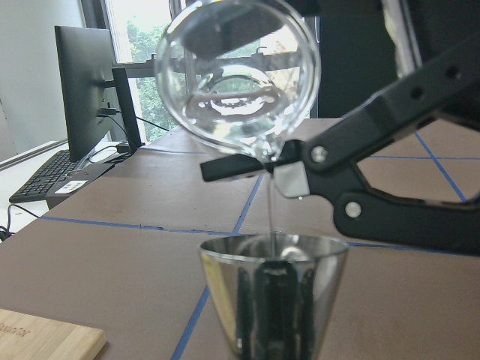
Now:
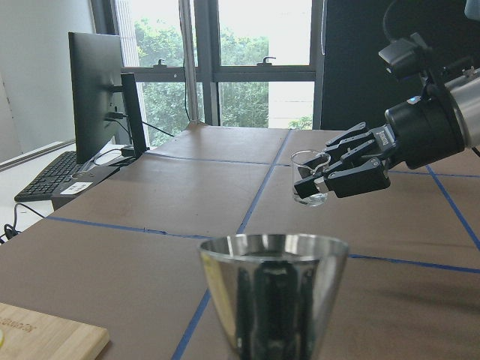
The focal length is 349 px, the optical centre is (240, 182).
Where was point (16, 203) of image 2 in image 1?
[10, 204]
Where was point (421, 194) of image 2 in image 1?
[423, 179]
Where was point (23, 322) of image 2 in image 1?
[16, 327]
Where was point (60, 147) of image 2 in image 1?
[54, 146]
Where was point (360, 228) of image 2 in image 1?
hidden
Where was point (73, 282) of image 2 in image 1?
[69, 282]
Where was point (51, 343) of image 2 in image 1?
[45, 347]
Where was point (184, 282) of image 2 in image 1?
[183, 278]
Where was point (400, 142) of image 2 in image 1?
moved
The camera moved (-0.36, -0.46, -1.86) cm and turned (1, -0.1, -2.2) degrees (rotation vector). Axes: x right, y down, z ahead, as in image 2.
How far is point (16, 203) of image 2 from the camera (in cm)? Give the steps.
Match in image 1: (10, 204)
Lens distortion: small
Corrected for the turn = (10, 204) rotated by (-1, 0.1, 2.2) degrees = (10, 201)
Parallax in x = 10 - 16 = -6 px, too small to triangulate
Depth by eye ≈ 100.6 cm
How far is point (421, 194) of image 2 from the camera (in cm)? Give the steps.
Match in image 1: (423, 179)
Lens distortion: small
Corrected for the turn = (423, 179) rotated by (-1, 0.1, 2.2) degrees = (424, 192)
Parallax in x = 424 - 421 = 3 px, too small to triangulate
Depth by eye ≈ 76.2 cm
